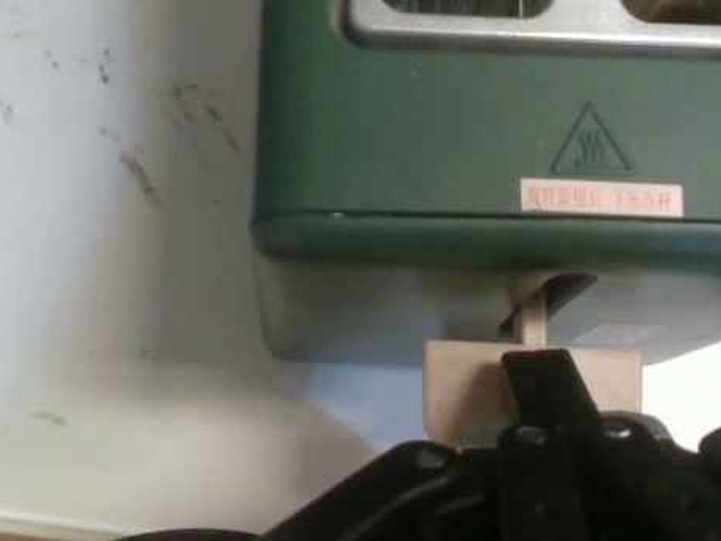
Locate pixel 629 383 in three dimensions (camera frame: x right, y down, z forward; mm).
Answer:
(54, 23, 189)

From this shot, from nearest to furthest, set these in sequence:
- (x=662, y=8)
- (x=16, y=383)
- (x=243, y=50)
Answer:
(x=662, y=8) → (x=16, y=383) → (x=243, y=50)

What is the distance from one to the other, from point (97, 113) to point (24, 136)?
0.085 ft

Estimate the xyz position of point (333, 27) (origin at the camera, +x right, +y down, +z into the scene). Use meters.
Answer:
(-0.005, -0.047, 0.180)

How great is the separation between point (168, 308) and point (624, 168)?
0.189m

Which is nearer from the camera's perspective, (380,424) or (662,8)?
(662,8)

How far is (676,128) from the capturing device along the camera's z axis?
17.7 cm

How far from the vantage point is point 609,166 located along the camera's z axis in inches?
6.85

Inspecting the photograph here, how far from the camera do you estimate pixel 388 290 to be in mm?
198

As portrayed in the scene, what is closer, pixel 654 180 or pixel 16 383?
pixel 654 180

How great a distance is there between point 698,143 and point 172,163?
0.669 ft

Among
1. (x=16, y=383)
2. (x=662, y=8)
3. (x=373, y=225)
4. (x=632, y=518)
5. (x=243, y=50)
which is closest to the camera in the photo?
(x=632, y=518)

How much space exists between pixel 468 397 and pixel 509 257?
3.2 centimetres

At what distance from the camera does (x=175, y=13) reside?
0.347m

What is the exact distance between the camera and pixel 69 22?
1.125 feet

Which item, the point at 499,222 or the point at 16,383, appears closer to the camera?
the point at 499,222

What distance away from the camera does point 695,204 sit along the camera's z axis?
174 millimetres

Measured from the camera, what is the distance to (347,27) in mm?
180

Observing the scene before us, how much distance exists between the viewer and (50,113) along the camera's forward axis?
13.16 inches

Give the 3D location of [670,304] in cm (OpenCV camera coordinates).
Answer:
(6.9, 0.8, 21.2)

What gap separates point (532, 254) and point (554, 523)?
72mm

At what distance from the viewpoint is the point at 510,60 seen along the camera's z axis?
7.01 inches

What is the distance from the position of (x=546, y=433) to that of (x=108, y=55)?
10.22 inches
